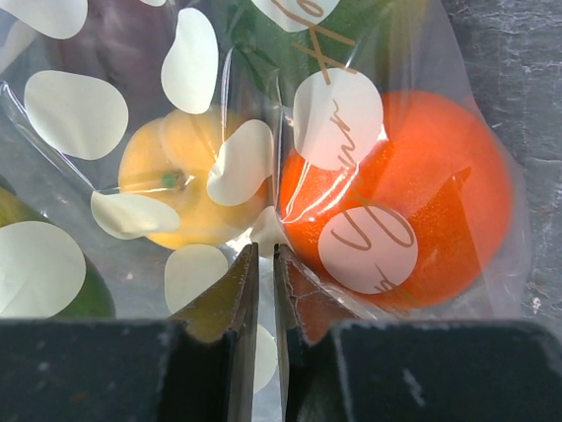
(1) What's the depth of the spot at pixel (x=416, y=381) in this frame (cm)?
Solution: 3.2 cm
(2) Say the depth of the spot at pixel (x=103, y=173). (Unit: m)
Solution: 0.133 m
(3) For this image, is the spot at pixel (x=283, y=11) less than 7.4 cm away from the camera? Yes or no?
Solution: no
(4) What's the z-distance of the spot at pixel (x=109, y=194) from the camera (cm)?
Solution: 13.4 cm
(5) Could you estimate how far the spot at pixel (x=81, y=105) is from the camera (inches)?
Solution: 5.1 in
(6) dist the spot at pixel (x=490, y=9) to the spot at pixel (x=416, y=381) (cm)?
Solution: 16.6 cm
